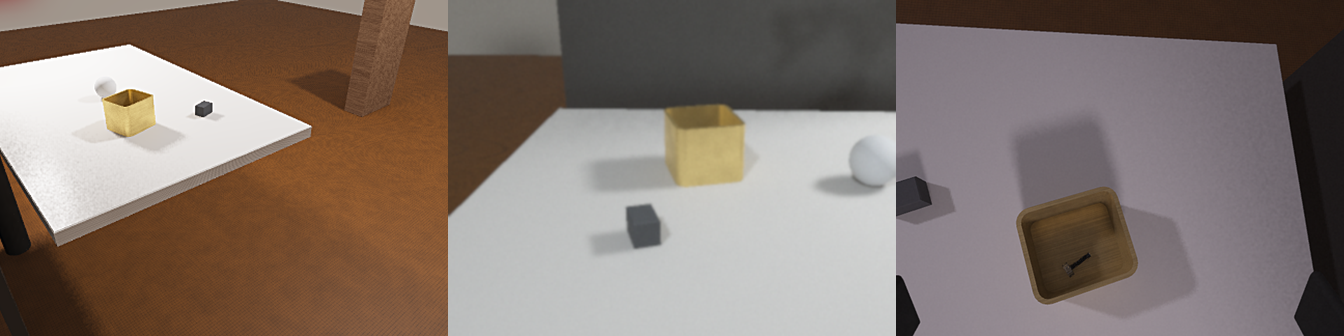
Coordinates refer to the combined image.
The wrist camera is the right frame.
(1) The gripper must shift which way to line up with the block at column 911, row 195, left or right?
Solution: Left, judging by the image.
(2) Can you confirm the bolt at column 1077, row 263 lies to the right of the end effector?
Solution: no
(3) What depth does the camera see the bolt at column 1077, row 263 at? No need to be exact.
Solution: Approximately 344 millimetres.
